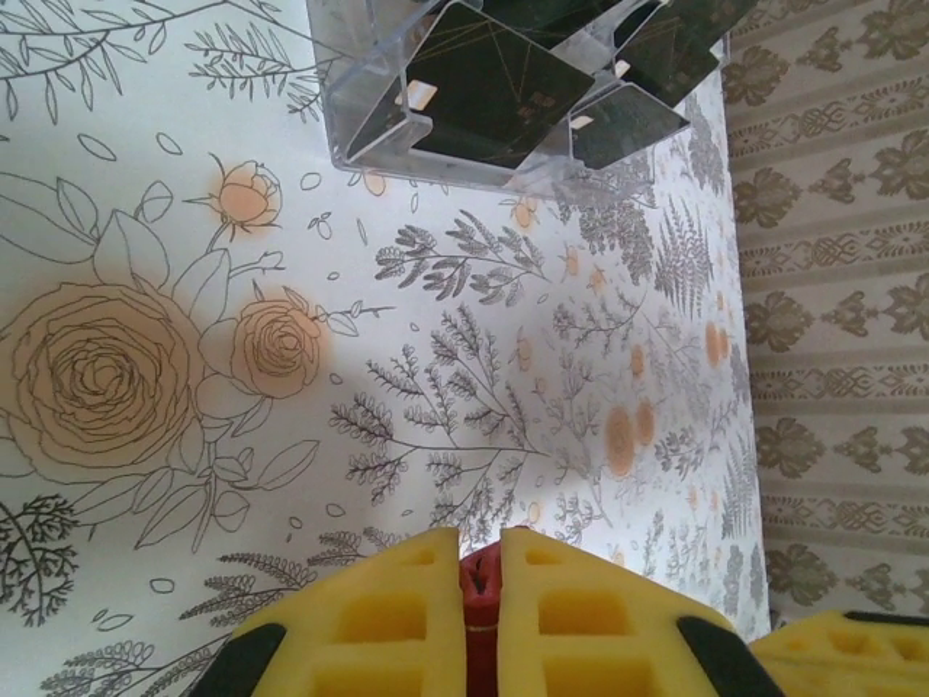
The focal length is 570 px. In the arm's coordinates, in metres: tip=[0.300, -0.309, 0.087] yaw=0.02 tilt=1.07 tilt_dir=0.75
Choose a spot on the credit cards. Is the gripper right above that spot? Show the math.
Credit cards: at (494, 87)
Going straight down, the gripper lands at: (240, 525)
Gap right in the picture ≈ 0.052 m
Gap up in the picture ≈ 0.127 m
Picture right, in the arm's axes = (cos(yaw), sin(yaw)) = (cos(0.02), sin(0.02)) = (1.000, 0.020)
Picture up, in the arm's axes = (-sin(yaw), cos(yaw)) = (-0.020, 1.000)
Move = gap right × picture right + gap up × picture up = 0.052 × (1.000, 0.020) + 0.127 × (-0.020, 1.000) = (0.049, 0.128) m
New position = tip + move = (0.300, -0.309) + (0.049, 0.128) = (0.349, -0.181) m
Distance to move = √(0.049² + 0.128²) = 0.137 m
Lined up (within 0.02 m)? 0.137 ≥ 0.02, so no
